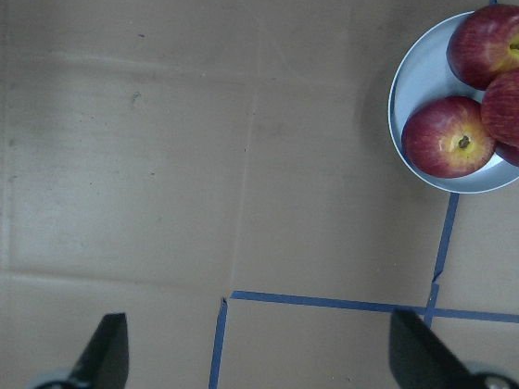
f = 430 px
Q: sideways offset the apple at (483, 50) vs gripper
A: Right 0.216 meters.
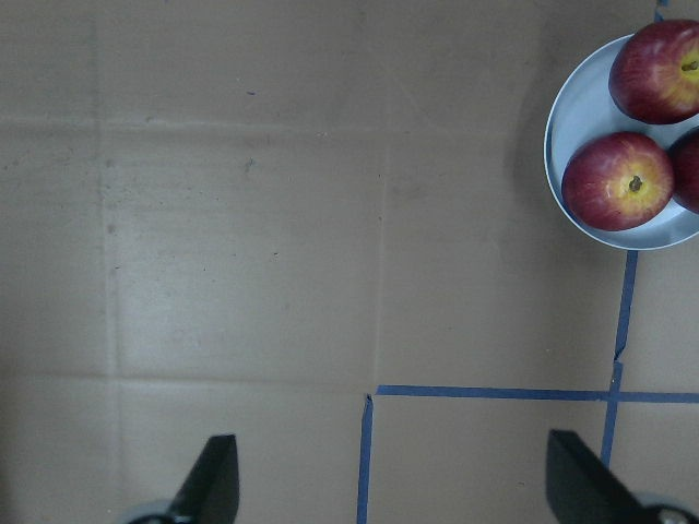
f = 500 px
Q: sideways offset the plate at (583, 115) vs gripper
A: Right 0.190 meters.
